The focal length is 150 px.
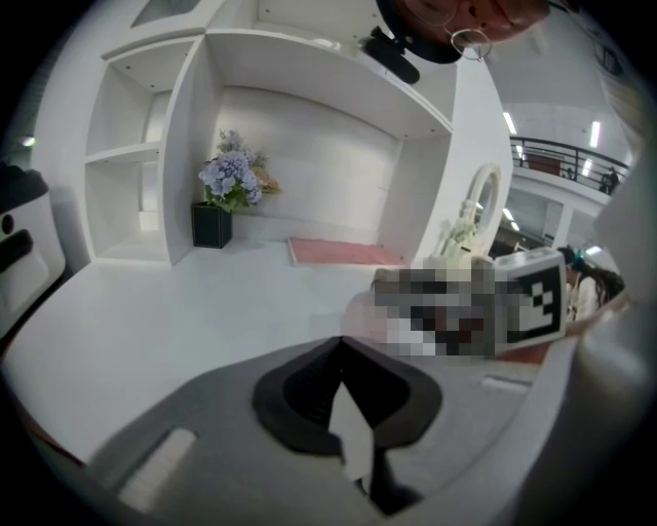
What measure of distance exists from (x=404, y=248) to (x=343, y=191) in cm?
32.3

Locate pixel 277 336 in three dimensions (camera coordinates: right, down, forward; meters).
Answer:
(-0.077, 0.106, 0.199)

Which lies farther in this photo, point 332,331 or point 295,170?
point 295,170

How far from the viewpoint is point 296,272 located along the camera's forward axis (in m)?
0.365

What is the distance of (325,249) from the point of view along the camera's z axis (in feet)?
1.716

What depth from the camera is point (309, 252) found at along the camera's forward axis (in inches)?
18.51

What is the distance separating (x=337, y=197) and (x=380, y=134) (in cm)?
32.6

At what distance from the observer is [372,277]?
433 millimetres

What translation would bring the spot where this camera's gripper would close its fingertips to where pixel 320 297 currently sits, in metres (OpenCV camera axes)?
(-0.031, 0.018, 0.193)

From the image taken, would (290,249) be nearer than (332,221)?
Yes

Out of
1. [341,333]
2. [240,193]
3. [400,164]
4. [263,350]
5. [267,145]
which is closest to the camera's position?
[263,350]

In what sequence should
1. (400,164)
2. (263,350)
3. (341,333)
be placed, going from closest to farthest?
(263,350), (341,333), (400,164)

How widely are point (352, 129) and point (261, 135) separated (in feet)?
1.064

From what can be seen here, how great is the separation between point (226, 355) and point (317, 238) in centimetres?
49.9

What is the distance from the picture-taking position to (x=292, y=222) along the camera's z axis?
1.767 feet

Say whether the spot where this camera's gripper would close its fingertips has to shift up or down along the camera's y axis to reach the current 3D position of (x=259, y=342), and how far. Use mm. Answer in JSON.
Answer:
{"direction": "down", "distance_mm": 55}

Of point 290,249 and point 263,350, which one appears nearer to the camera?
point 263,350

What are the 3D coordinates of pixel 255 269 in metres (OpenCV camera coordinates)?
(-0.178, 0.019, 0.333)

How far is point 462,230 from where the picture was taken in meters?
0.784

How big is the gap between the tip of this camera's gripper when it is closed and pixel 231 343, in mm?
159

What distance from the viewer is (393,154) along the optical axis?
566 mm

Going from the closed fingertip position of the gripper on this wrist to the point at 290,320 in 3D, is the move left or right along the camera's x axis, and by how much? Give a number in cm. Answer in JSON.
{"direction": "left", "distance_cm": 7.5}

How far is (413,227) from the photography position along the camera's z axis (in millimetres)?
525

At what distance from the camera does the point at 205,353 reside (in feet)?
0.460

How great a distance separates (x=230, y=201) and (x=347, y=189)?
420 mm

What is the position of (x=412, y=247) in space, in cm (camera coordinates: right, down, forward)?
(29.2, -5.3, 53.2)

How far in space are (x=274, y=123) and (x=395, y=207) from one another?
21.53 inches
